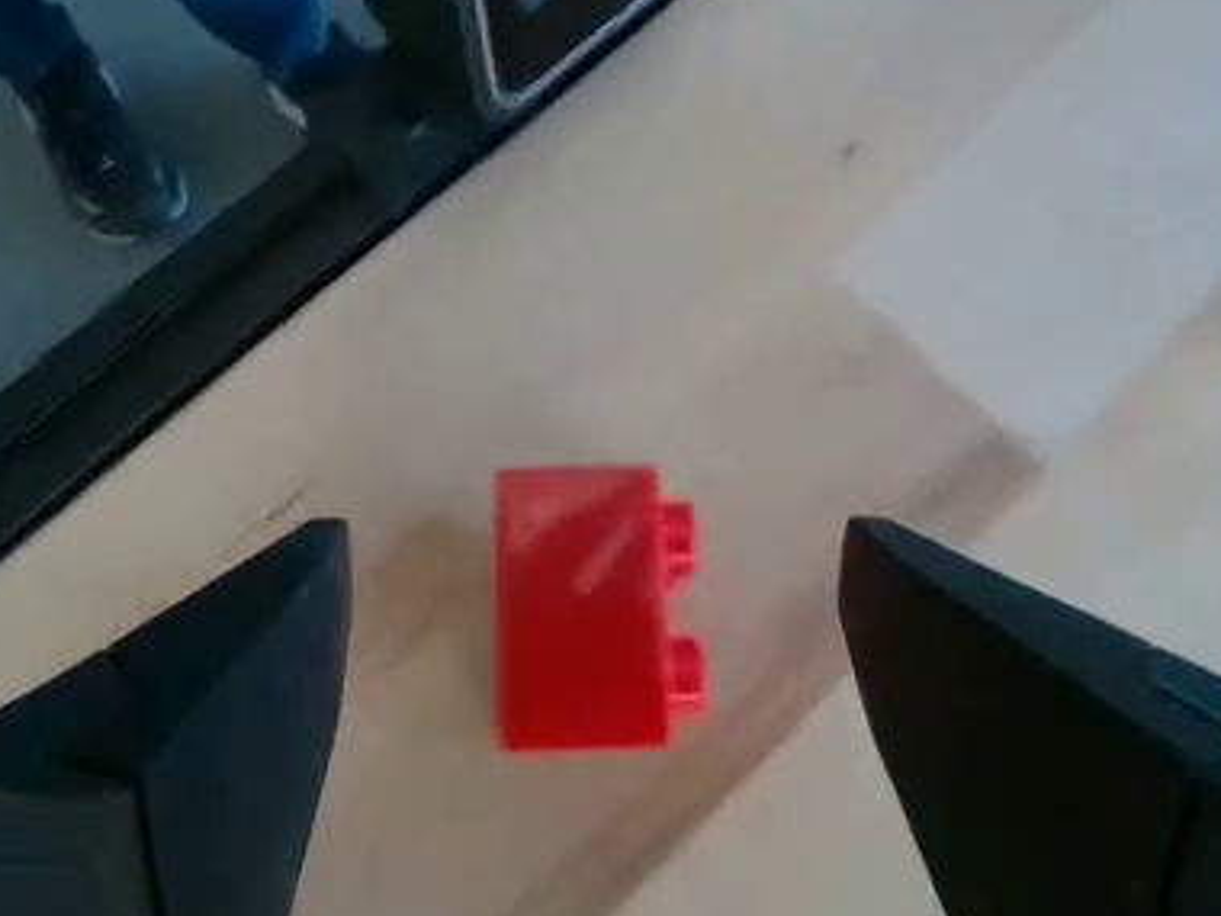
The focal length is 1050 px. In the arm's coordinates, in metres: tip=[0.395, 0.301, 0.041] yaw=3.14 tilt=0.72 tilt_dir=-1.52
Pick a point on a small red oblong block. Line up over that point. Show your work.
Small red oblong block: at (592, 609)
Going straight down, the gripper lands at: (604, 583)
Gap right in the image ≈ -0.002 m
Gap up in the image ≈ -0.003 m
Image right, in the arm's axes = (cos(yaw), sin(yaw)) = (cos(3.14), sin(3.14)) = (-1.000, 0.002)
Image up, in the arm's axes = (-sin(yaw), cos(yaw)) = (-0.002, -1.000)
Move = gap right · image right + gap up · image up = -0.002 · (-1.000, 0.002) + (-0.003) · (-0.002, -1.000) = (0.002, 0.003) m
Goal = tip + move = (0.395, 0.301) + (0.002, 0.003) = (0.397, 0.304) m
Length of the move = √(0.002² + 0.003²) = 0.004 m
Already lined up (within 0.02 m)? 0.004 < 0.02, so yes
